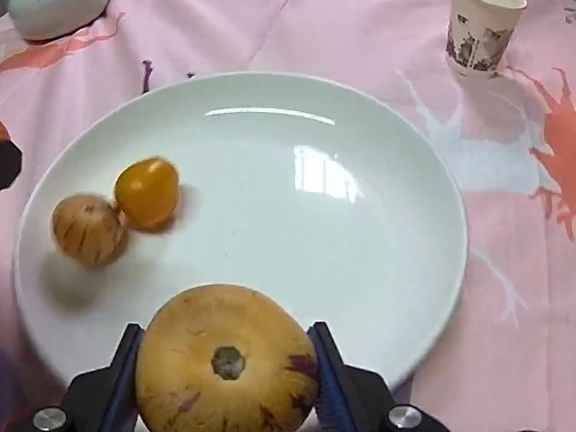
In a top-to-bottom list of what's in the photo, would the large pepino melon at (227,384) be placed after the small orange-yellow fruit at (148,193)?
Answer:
yes
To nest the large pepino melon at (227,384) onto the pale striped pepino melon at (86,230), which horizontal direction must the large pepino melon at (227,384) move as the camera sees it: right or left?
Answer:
left
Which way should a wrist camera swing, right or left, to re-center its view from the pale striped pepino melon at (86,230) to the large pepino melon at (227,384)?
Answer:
right
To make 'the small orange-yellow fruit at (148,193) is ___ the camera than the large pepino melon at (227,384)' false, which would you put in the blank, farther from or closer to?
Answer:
closer to
